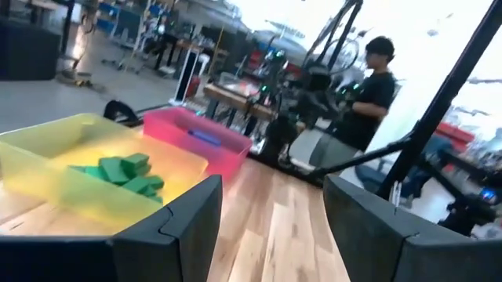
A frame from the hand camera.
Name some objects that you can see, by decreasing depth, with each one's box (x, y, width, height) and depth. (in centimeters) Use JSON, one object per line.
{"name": "wooden workbench", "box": [176, 39, 53, 17], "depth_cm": 472.5}
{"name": "wooden workbench", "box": [203, 84, 102, 48], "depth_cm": 178.3}
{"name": "pink plastic bin", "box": [144, 107, 109, 76], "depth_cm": 74.8}
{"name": "wooden workbench", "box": [0, 159, 349, 123], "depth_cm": 49.3}
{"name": "green block", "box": [135, 164, 16, 12], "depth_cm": 45.9}
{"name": "green block", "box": [147, 175, 18, 15], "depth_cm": 44.8}
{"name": "green block", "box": [122, 153, 27, 20], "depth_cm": 42.6}
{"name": "green block", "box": [99, 157, 30, 29], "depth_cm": 41.4}
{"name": "green block", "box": [85, 166, 22, 15], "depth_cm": 40.4}
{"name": "green block", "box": [122, 176, 28, 18], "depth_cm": 39.5}
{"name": "yellow plastic bin", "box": [0, 114, 207, 118], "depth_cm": 32.0}

